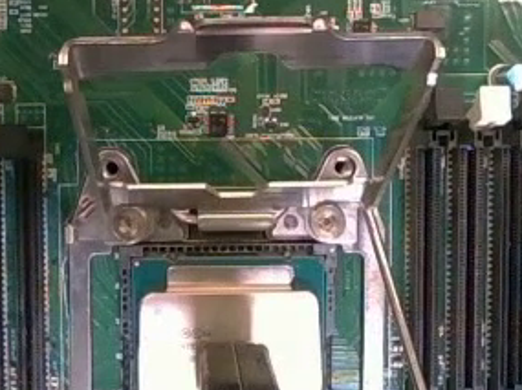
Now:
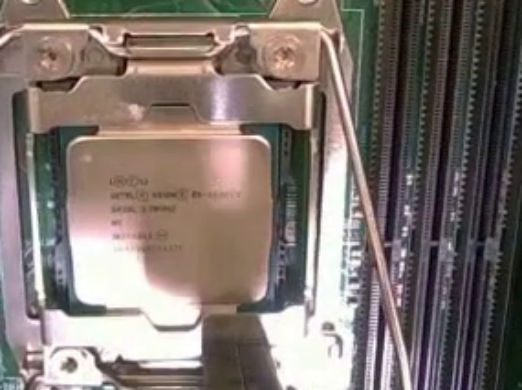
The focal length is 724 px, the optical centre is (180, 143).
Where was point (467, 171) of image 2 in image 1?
[492, 323]
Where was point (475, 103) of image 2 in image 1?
[493, 261]
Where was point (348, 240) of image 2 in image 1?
[389, 389]
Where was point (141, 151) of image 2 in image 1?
[205, 305]
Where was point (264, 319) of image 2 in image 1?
out of view
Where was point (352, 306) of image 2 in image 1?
out of view
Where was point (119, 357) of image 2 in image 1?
out of view
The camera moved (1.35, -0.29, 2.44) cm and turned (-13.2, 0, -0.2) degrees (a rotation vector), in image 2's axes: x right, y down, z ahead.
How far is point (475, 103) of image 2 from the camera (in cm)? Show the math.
Match in image 1: (493, 261)
Lens distortion: small
Corrected for the turn = (493, 261) rotated by (13.2, 0, 0.2) degrees = (489, 94)
Shift in x = 489 - 475 = 14 px
Pixels from centre = 489 - 180 = 309 px
Depth = (focal length × move right - pixels from centre × move ahead) / shift = (724 × 1.35 - 309 × 2.44) / 14 = (977.4 - 753.96) / 14 = 223.44 / 14 = 16.0 cm
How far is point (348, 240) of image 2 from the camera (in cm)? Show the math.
Match in image 1: (389, 389)
Lens distortion: small
Corrected for the turn = (389, 389) rotated by (13.2, 0, 0.2) degrees = (378, 214)
Shift in x = 378 - 348 = 30 px
Pixels from centre = 378 - 180 = 198 px
Depth = (focal length × move right - pixels from centre × move ahead) / shift = (724 × 1.35 - 198 × 2.44) / 30 = (977.4 - 483.12) / 30 = 494.28 / 30 = 16.5 cm
